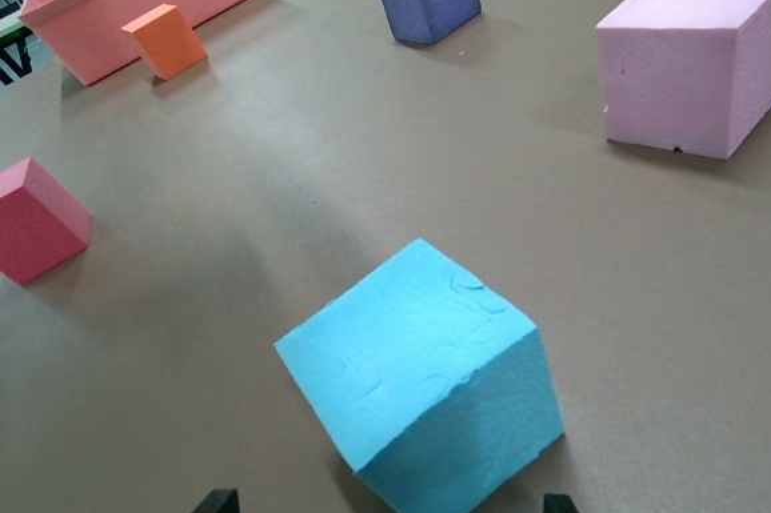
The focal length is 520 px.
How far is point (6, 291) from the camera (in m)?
0.404
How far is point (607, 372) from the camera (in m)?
0.191
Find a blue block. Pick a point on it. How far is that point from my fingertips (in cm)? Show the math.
Where the fingertips would meet: at (396, 504), depth ≈ 16.4 cm
Blue block: at (419, 17), depth ≈ 42.9 cm
Forward = object depth - fingertip depth = 42.9 - 16.4 = 26.5 cm
Right of the fingertips ≈ 0.2 cm
Down from the fingertips ≈ -31.0 cm
Total distance = √(forward² + right² + down²) = √(26.5² + 0.2² + (-31.0)²) = 40.8 cm
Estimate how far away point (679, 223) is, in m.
0.226
